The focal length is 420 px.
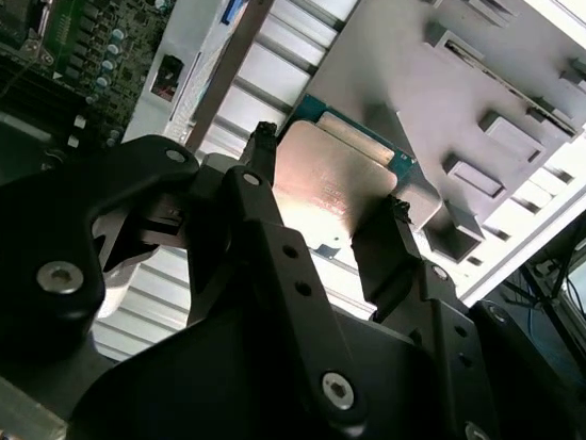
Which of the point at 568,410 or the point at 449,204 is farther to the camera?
the point at 449,204

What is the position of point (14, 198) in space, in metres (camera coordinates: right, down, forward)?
(-0.048, -0.004, 0.072)

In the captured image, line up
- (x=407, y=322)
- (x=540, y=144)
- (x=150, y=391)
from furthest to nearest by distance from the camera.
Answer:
(x=540, y=144) > (x=407, y=322) > (x=150, y=391)

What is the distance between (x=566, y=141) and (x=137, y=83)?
1.148 feet

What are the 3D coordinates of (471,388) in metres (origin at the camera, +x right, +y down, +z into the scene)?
(0.033, 0.031, 0.078)

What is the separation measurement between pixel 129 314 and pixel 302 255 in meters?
0.483

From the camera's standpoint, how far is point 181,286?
0.485 meters

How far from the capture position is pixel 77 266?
0.067m

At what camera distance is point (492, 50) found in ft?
1.068

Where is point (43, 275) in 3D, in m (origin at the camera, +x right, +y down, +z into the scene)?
(-0.037, 0.008, 0.063)

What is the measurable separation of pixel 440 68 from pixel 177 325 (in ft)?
1.329

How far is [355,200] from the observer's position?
149 millimetres

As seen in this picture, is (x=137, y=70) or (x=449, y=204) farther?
(x=449, y=204)

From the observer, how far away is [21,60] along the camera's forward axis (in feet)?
1.068

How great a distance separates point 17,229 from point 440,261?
44.0 cm

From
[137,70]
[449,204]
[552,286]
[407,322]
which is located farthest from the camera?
[552,286]

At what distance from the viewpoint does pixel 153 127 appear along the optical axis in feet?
0.646

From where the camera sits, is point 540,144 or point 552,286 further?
point 552,286

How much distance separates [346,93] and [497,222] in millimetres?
207

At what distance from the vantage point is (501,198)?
400mm

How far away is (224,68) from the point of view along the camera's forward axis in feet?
1.082

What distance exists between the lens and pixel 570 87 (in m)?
0.339

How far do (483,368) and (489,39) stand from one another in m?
0.311
